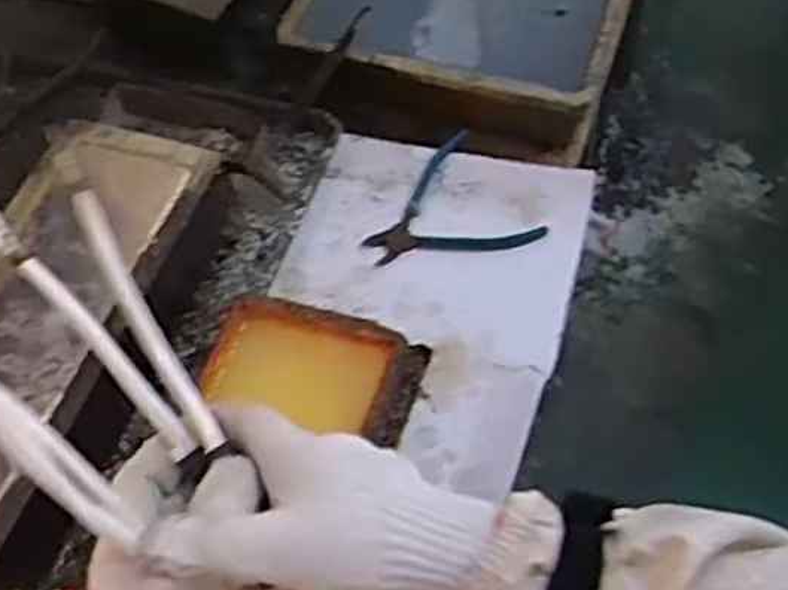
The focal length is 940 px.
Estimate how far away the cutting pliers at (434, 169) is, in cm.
79.1
